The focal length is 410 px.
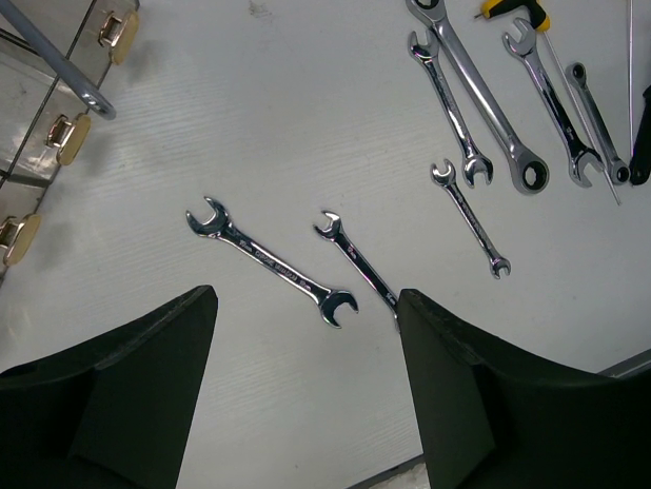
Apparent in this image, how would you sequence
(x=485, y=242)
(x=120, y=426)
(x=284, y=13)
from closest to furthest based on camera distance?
(x=120, y=426) < (x=284, y=13) < (x=485, y=242)

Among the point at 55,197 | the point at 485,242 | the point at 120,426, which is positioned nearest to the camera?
the point at 120,426

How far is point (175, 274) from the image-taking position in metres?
0.339

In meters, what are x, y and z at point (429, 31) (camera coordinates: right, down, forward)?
(0.095, -0.195, 0.377)

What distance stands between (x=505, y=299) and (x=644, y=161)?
0.218 meters

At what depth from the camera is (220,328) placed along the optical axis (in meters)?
0.350

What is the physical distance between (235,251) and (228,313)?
0.176 feet

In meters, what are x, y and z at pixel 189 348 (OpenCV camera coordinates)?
(-0.040, 0.031, 0.120)

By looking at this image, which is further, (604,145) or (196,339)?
(604,145)

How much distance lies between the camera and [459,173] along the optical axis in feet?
1.294

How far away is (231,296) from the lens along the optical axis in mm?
351

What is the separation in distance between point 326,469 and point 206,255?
0.745 ft

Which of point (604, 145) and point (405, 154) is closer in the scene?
point (405, 154)

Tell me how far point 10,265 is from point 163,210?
0.362 ft

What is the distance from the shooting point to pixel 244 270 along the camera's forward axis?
35.2 cm

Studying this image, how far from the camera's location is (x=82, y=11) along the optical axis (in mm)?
257

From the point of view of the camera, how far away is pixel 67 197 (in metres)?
0.317

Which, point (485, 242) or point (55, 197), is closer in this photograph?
point (55, 197)

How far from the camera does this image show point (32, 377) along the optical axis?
0.216 ft

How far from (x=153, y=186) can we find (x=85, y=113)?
6.9 centimetres

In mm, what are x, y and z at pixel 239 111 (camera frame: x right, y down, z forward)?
(-72, -111, 344)

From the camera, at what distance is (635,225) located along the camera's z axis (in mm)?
447

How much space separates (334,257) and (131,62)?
0.752 ft
